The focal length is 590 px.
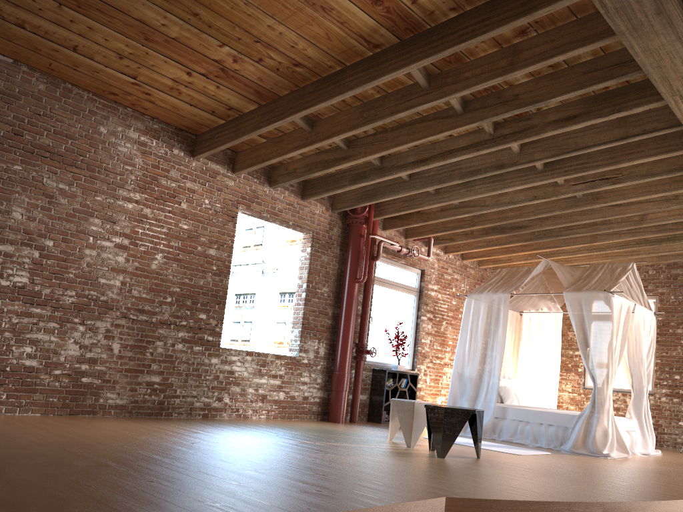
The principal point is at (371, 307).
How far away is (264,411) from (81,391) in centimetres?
241

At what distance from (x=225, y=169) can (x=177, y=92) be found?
4.71 feet

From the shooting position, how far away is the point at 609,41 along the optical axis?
4398mm

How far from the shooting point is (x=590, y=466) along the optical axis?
624cm

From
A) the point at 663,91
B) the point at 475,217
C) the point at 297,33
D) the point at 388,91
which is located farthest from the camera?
the point at 475,217

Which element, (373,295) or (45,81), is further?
(373,295)

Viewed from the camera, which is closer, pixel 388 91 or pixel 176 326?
pixel 388 91

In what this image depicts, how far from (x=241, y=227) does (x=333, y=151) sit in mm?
22331

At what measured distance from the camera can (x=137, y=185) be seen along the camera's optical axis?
6570 mm

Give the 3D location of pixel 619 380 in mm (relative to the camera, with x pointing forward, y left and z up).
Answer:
(10882, -4615, -1360)

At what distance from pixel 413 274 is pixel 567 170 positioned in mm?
3893

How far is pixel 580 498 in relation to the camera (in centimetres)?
417

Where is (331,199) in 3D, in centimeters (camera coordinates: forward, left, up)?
(880, 59, 160)

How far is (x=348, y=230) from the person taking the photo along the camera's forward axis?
9.05 meters

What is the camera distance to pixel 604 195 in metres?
7.82

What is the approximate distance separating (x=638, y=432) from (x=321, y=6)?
7.03 m

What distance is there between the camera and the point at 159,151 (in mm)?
6765

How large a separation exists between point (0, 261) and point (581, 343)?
22.2 feet

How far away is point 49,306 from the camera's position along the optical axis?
19.3 ft

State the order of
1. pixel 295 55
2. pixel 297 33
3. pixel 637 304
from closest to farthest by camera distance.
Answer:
1. pixel 297 33
2. pixel 295 55
3. pixel 637 304

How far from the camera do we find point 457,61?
522cm

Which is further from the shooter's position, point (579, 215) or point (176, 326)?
point (579, 215)

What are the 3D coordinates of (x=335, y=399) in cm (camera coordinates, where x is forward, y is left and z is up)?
(850, 50, -134)
